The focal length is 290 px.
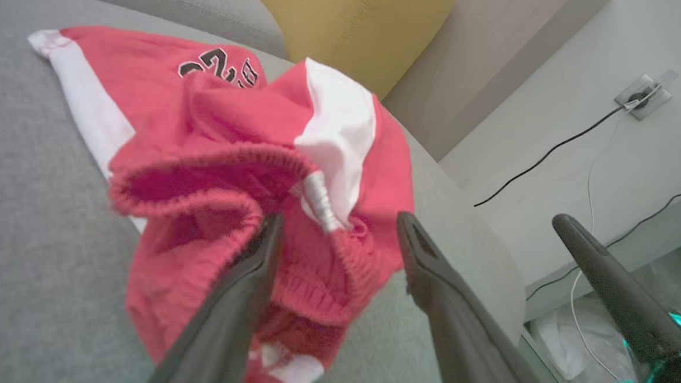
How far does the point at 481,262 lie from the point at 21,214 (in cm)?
45.2

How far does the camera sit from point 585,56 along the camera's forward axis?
804mm

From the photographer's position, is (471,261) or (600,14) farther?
(600,14)

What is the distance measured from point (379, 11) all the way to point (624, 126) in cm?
75.6

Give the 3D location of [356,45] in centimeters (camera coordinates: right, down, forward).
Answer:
(3.7, -33.5, 65.9)

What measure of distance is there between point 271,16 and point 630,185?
1065 mm

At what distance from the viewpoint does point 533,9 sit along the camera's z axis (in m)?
0.66

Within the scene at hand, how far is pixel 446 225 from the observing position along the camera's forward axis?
0.40 m

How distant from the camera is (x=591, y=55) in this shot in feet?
2.62

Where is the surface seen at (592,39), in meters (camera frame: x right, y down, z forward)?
(0.718, -0.436, 0.791)

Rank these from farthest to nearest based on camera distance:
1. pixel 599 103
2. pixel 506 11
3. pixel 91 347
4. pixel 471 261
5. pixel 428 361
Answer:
pixel 599 103 > pixel 506 11 > pixel 471 261 > pixel 428 361 > pixel 91 347

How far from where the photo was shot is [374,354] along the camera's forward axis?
0.639ft

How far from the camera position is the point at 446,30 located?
2.493ft

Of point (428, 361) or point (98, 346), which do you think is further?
point (428, 361)

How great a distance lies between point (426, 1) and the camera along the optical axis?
68.6 centimetres

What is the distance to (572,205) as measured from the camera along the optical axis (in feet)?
2.86

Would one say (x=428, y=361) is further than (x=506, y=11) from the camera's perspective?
No

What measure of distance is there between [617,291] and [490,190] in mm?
953

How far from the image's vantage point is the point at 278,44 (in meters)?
0.64

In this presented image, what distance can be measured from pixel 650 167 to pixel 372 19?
840 mm

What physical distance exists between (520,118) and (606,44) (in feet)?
0.92

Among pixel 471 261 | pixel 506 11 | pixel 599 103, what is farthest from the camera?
pixel 599 103

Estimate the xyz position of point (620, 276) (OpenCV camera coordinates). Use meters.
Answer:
(0.127, 0.039, 0.124)
